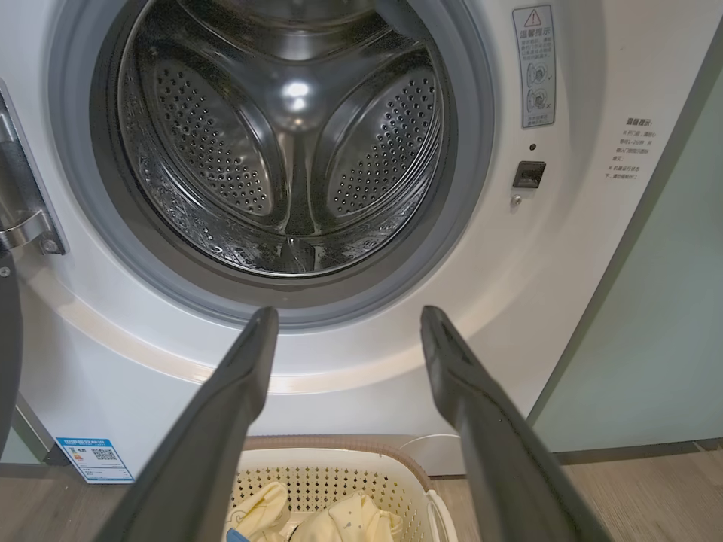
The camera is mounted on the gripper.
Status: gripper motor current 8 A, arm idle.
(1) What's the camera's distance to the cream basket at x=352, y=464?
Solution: 17.8 inches.
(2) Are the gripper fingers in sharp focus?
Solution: No, the gripper fingers look blurry, especially toward the bottom of the photo.
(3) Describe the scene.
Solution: A white front-loading washing machine stands with its door open, showing an empty-looking metal drum. Below it on a wood-look floor is a cream basket holding pale yellow fabric. Two dark gripper fingers reach in from the bottom edge.
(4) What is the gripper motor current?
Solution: The gripper motor current is 8 A.
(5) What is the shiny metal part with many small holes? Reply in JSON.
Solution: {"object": "washing machine drum"}
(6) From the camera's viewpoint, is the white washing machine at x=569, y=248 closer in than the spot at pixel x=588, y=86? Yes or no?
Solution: No.
